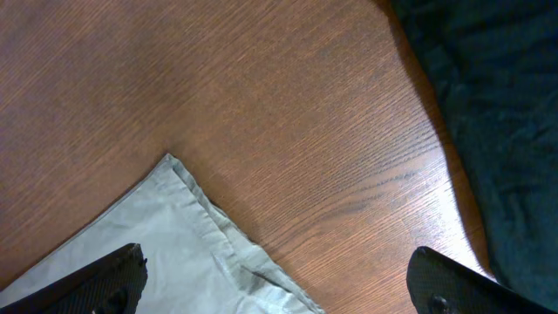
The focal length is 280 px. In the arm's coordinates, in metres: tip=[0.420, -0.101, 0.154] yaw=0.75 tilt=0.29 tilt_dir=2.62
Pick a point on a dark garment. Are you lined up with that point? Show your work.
Dark garment: pixel (483, 40)
Going straight down, the gripper lands at: (293, 166)
Error right in the image ~ 0.136 m
Error up in the image ~ 0.100 m
Image right, in the arm's axes = (cos(yaw), sin(yaw)) = (cos(0.75), sin(0.75)) = (0.732, 0.682)
Image up, in the arm's axes = (-sin(yaw), cos(yaw)) = (-0.682, 0.732)
Move = error right * image right + error up * image up = 0.136 * (0.732, 0.682) + 0.100 * (-0.682, 0.732) = (0.031, 0.166) m
Goal = tip + move = (0.420, -0.101) + (0.031, 0.166) = (0.451, 0.065) m
Distance to move = sqrt(0.031**2 + 0.166**2) = 0.169 m
Lined up (within 0.02 m)? 0.169 >= 0.02, so no
